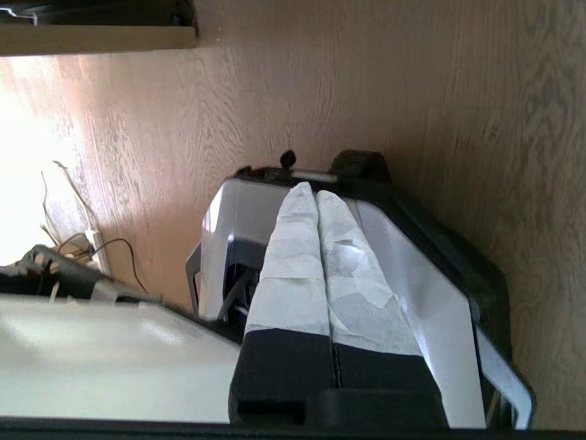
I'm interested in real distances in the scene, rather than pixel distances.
the spot at pixel [60, 162] / the spot at pixel [511, 181] distance	59.7 inches
depth to the spot at pixel [519, 54]	21.5 inches
depth diff the spot at pixel [277, 155] - the spot at pixel [511, 181]	9.5 inches
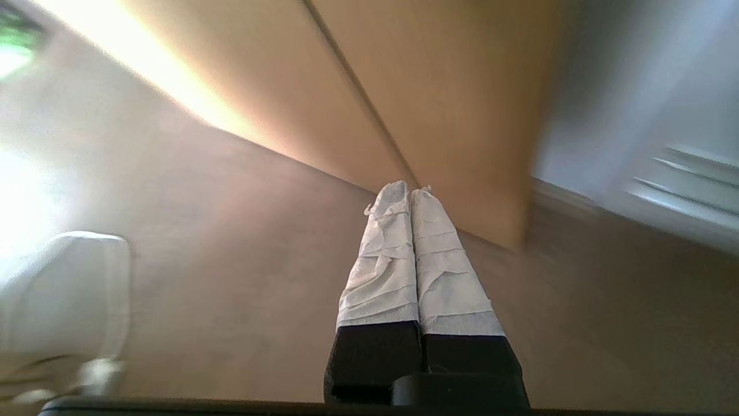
the spot at pixel [459, 52] / the spot at pixel [263, 367] distance	29.0 inches
depth to the spot at pixel [91, 151]	44.8 inches
depth diff the spot at pixel [263, 367] - the spot at pixel [459, 52]	21.0 inches
